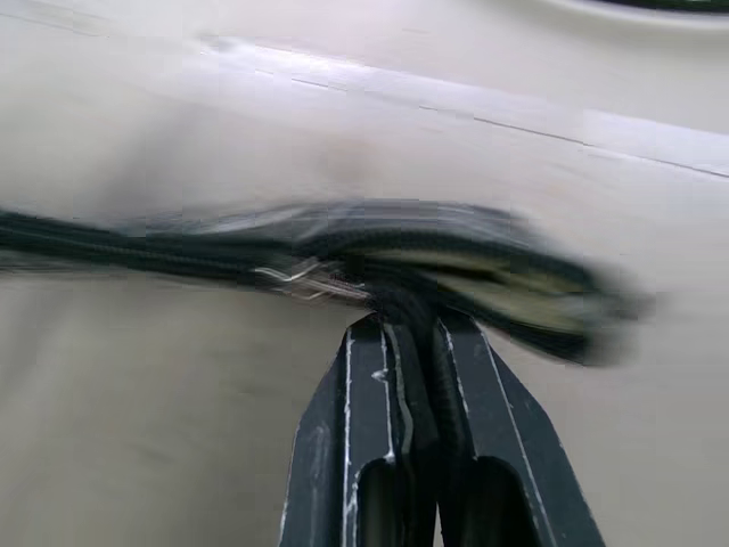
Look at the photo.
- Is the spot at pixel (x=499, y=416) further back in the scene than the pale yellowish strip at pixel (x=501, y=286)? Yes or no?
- No
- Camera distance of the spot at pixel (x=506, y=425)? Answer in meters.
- That's 0.061 meters.
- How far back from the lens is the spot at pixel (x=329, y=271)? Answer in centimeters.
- It's 8.9 centimeters away.
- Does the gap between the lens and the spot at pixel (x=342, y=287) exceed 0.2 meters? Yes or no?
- No
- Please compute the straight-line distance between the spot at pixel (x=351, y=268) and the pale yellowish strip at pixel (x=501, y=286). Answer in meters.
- About 0.029 meters.
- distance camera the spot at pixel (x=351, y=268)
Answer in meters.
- Looks like 0.087 meters.
